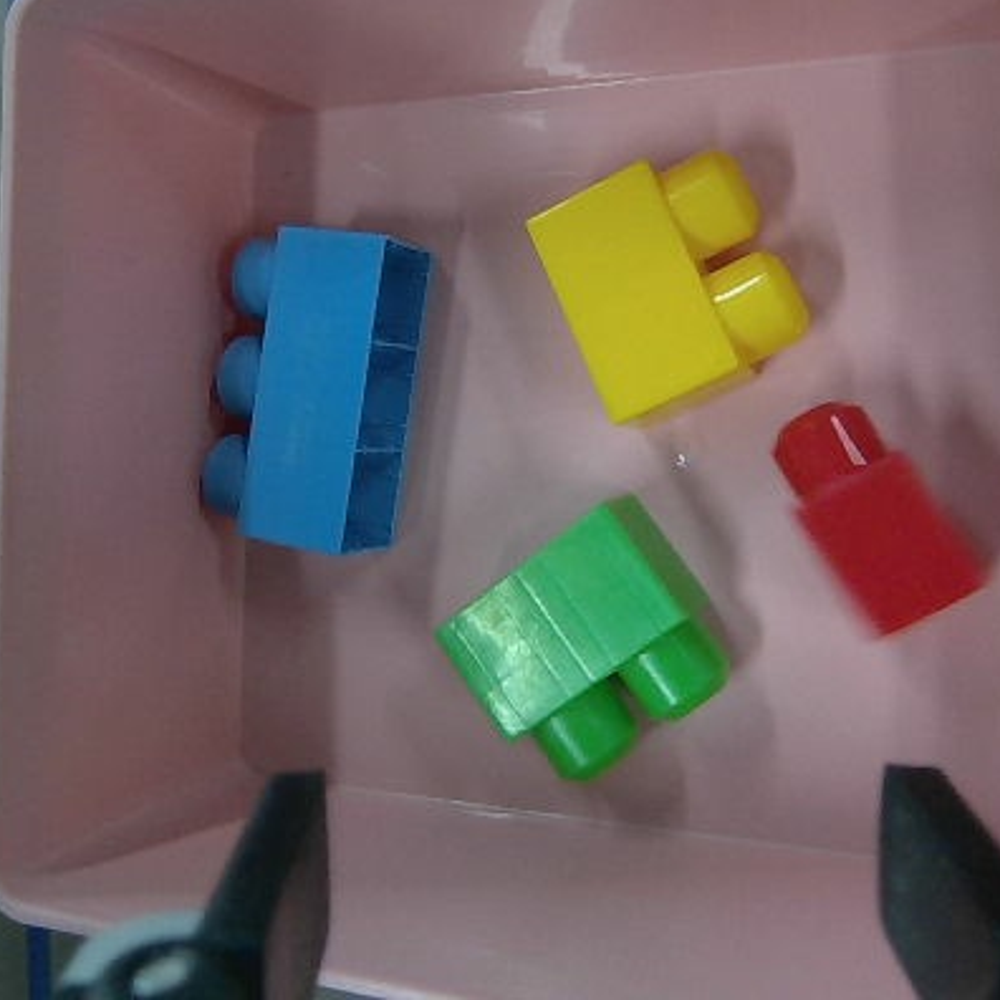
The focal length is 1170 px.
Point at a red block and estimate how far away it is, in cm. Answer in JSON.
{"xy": [869, 513], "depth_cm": 28.6}
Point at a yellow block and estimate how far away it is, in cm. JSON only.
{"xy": [667, 329], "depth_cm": 31.0}
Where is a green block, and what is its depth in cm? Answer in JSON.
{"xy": [589, 622], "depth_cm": 31.3}
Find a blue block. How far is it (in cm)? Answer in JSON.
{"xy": [324, 382], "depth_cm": 34.5}
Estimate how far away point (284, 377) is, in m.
0.350
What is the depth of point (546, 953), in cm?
27.2
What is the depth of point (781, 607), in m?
0.329
